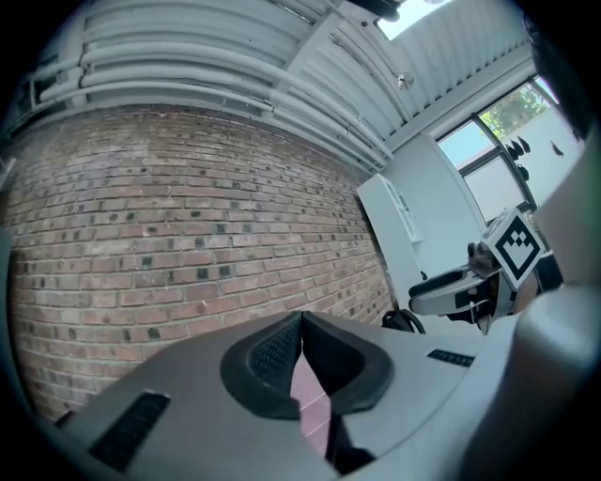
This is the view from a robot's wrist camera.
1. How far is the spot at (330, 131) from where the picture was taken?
1236 millimeters.
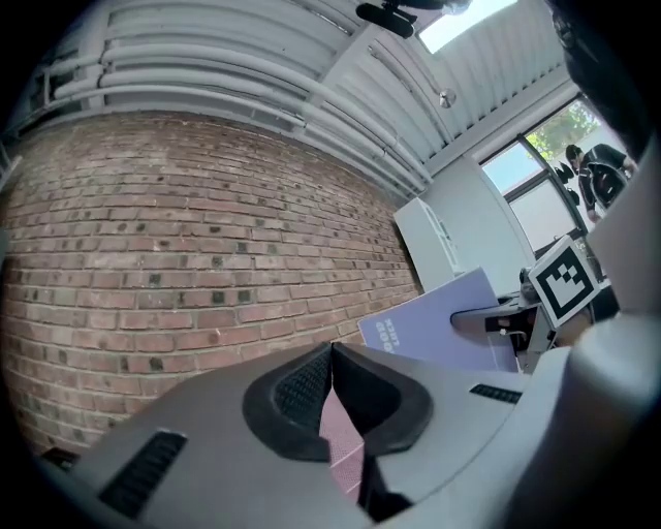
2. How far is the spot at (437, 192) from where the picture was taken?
1891 millimeters.
